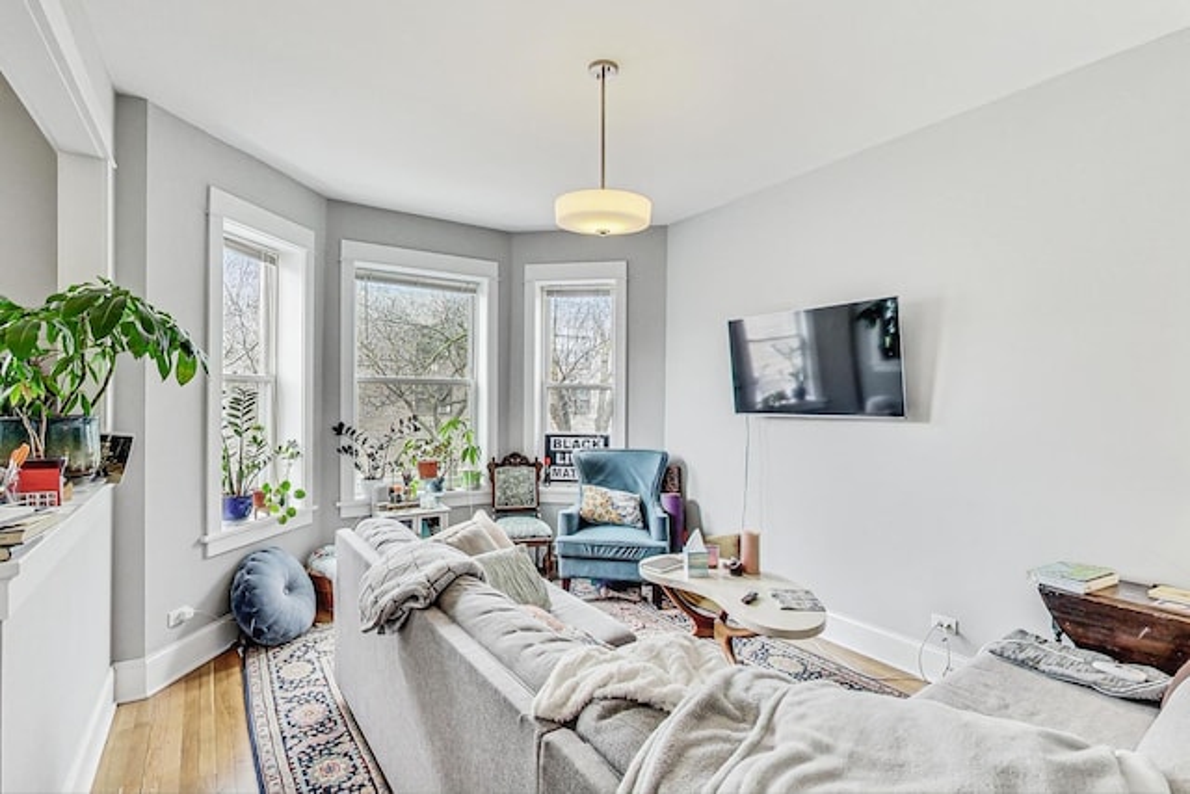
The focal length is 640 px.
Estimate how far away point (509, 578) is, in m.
2.603
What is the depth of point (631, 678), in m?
1.229
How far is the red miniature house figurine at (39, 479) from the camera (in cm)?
174.9
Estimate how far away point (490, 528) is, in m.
2.869
